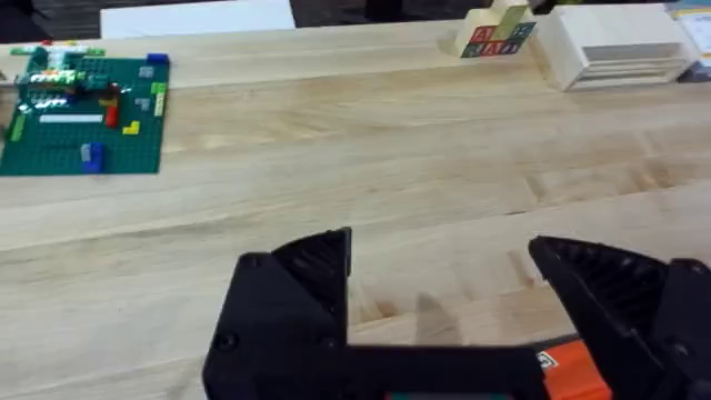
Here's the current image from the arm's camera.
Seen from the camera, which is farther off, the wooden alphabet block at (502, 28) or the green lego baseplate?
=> the wooden alphabet block
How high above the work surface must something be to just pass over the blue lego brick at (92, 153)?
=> around 16mm
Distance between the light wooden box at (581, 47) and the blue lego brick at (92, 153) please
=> around 625mm
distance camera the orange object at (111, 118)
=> around 467mm
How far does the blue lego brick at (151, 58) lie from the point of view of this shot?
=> around 512mm
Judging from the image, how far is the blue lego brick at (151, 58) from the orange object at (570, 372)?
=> around 578mm
